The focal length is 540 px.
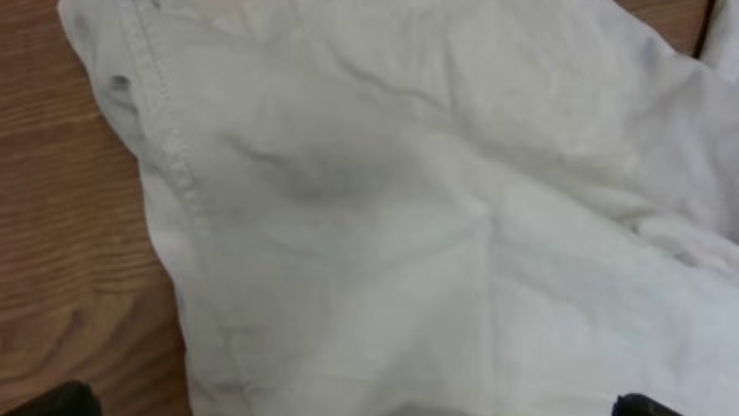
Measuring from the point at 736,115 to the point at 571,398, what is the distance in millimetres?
168

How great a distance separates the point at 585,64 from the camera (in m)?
0.278

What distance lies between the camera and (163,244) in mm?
253

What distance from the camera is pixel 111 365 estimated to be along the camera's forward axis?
0.810 feet

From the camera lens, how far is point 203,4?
27.2cm

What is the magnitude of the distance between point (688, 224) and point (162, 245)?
0.854 ft

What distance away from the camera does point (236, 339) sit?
251 mm

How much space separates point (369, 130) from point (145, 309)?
0.139 meters

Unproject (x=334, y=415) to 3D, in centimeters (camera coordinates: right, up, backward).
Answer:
(-1.6, -9.8, -24.9)

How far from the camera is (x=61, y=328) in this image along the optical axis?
248mm

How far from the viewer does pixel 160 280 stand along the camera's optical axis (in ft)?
0.832

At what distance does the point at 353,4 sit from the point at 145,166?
0.132 meters

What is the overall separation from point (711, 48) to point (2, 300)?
0.378m

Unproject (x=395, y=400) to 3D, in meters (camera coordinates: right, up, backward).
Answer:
(0.012, -0.092, -0.252)

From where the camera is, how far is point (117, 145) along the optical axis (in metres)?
0.261

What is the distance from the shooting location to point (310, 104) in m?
0.266

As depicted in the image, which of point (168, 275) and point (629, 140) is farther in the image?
point (629, 140)

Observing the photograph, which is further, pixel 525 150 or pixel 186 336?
pixel 525 150

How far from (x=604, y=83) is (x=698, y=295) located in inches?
4.58

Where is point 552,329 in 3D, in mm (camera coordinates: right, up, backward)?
(89, -59, -260)

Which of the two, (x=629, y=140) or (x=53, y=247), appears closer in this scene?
(x=53, y=247)
